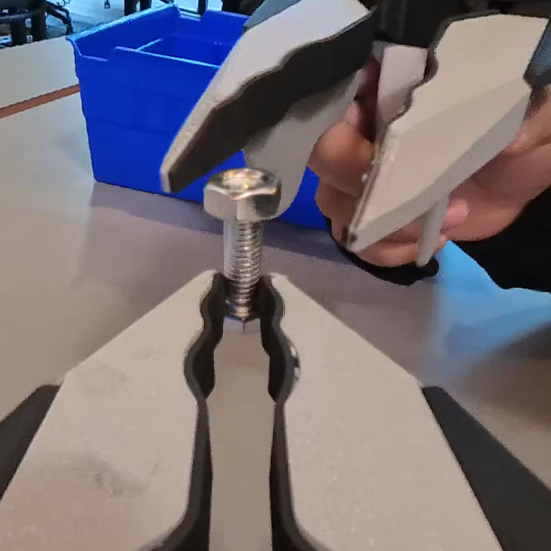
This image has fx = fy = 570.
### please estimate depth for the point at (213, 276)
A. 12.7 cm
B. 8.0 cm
A. 12.7 cm

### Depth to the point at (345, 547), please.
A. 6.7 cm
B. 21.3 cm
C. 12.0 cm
A. 6.7 cm

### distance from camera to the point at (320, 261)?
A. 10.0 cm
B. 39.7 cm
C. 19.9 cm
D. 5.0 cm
B. 39.7 cm

